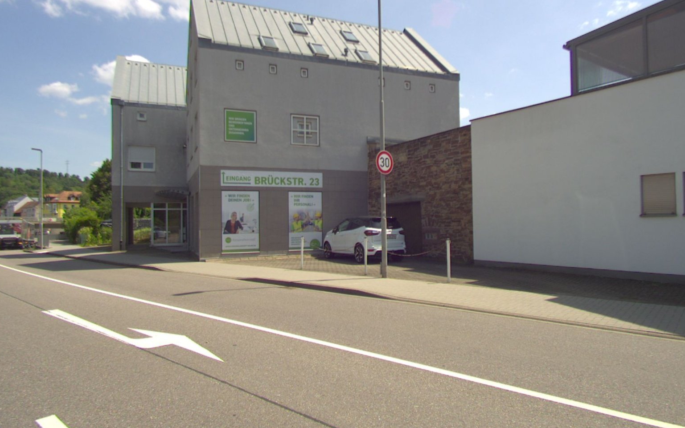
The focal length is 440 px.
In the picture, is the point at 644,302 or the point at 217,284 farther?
the point at 217,284

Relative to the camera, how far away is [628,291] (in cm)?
908

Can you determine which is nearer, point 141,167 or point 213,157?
point 213,157

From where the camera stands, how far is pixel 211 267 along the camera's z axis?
1573 cm

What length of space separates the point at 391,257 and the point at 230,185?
278 inches

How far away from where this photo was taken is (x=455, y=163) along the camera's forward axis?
15400 mm

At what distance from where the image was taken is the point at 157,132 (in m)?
26.5

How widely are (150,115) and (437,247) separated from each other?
19.3 m

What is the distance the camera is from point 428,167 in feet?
54.3

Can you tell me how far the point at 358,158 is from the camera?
65.3ft

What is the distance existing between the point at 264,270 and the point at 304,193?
555cm

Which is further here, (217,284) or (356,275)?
(356,275)

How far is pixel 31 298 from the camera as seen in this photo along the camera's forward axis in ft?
31.1

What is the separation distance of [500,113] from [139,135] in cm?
2117

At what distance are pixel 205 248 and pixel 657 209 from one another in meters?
14.5

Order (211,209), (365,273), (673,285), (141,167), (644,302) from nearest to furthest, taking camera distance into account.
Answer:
(644,302)
(673,285)
(365,273)
(211,209)
(141,167)

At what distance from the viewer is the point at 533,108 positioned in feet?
40.5

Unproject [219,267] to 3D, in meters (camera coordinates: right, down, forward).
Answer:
(-4.35, 1.83, 15.66)

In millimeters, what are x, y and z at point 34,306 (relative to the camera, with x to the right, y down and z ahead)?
(-5746, 1683, 8281)

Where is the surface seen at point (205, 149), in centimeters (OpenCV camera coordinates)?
(-540, -247, 1740)

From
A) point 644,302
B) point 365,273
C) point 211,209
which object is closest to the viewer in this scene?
point 644,302

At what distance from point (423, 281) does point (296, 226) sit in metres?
8.80

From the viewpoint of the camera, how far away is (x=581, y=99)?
1127cm
